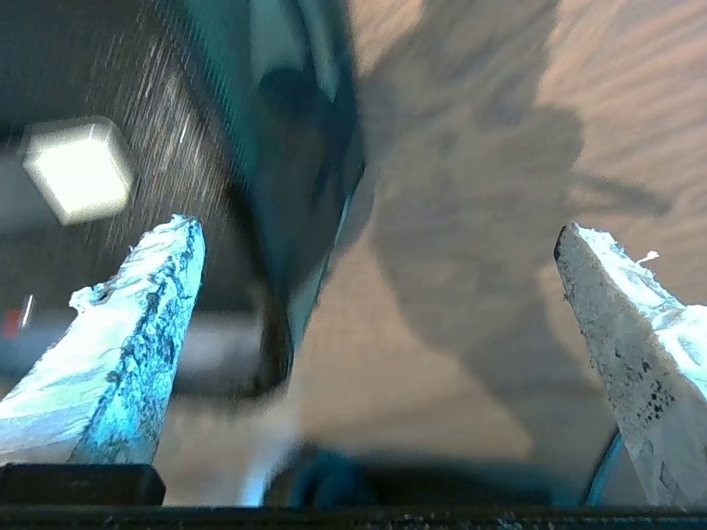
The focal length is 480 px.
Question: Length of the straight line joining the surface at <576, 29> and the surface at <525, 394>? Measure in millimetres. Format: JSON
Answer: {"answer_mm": 285}

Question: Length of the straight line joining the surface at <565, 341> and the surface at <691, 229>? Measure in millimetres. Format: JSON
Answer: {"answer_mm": 114}

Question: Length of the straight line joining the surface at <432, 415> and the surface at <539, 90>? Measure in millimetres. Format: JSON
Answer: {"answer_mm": 303}

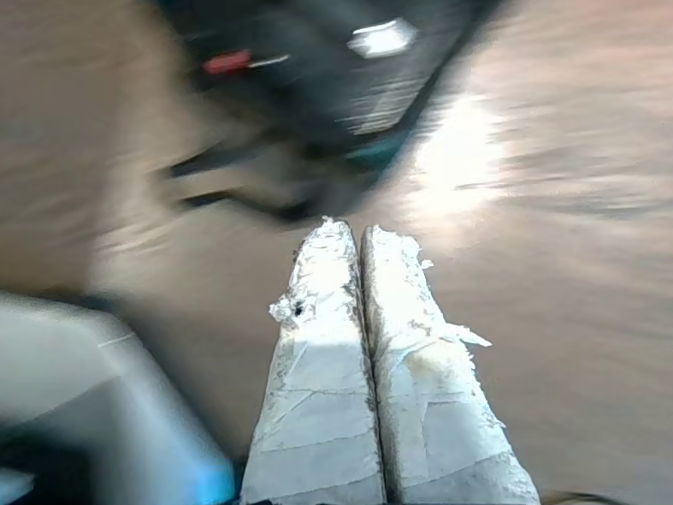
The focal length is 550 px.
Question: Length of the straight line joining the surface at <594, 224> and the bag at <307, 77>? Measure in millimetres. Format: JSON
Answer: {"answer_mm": 359}

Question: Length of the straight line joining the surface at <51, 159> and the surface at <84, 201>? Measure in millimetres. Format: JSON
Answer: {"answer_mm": 67}

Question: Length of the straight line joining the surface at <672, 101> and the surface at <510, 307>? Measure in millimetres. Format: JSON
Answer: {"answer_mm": 292}

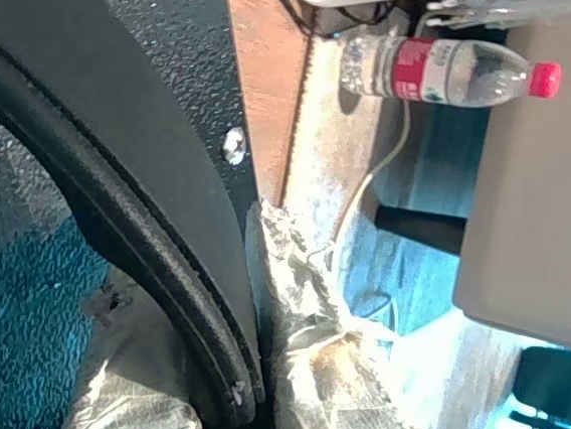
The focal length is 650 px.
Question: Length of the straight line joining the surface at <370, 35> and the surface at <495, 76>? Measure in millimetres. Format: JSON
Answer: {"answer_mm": 129}

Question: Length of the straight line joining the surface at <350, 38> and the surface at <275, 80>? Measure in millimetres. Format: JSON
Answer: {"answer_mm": 105}

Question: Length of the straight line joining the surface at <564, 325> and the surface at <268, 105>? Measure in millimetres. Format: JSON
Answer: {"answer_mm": 389}

